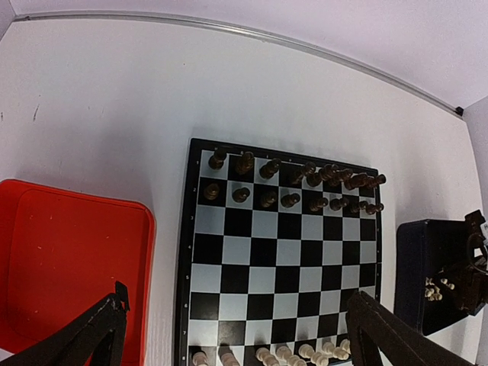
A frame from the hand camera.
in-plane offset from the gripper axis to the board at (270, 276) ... Right by 1.5 inches, down by 5.3 inches.
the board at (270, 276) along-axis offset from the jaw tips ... 5.7 inches.
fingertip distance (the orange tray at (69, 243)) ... 9.7 inches.
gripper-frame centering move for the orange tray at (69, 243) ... Left by 7.5 inches, down by 3.4 inches.
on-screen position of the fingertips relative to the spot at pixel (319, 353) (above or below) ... Above.
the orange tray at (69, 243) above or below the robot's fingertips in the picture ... Above.
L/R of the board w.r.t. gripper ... Right.
